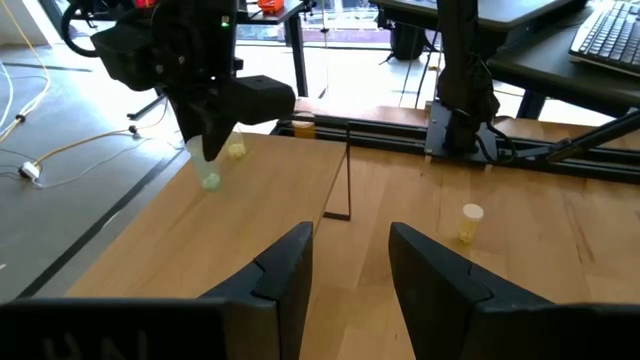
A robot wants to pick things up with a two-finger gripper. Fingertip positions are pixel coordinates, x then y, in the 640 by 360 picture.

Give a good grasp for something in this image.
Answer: [[451, 219], [485, 231]]

